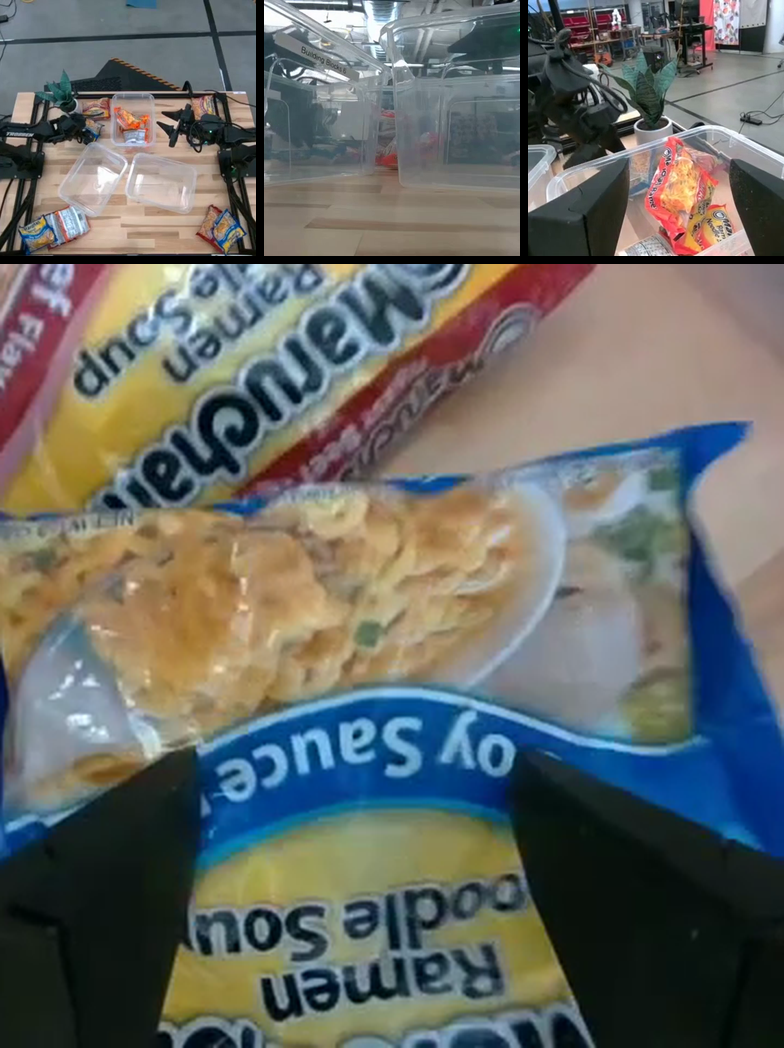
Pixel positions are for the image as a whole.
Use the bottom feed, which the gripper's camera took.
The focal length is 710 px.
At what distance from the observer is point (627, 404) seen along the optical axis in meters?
0.192

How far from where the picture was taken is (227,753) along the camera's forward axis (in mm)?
110

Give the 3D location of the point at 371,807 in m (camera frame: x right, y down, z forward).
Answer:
(-0.004, 0.024, 0.112)

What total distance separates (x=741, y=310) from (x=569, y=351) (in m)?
0.045

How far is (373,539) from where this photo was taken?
4.67 inches

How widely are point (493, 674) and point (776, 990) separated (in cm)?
6.5

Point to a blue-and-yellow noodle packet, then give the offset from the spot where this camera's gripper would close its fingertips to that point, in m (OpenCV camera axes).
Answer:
[373, 787], offset (0.003, 0.001, 0.003)

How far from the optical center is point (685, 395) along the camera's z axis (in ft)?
0.636

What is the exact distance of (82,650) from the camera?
110mm

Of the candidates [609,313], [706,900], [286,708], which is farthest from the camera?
[609,313]

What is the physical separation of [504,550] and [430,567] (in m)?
0.013

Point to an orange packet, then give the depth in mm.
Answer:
[218,362], 142 mm

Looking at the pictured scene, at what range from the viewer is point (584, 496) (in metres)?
0.125

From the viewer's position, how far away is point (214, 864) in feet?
0.356

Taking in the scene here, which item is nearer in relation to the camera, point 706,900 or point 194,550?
point 706,900

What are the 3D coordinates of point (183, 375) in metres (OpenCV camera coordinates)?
(-0.043, -0.058, 0.141)

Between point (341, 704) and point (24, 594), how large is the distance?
5.7 cm

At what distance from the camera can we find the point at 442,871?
4.45 inches

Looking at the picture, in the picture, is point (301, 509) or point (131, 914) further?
point (301, 509)
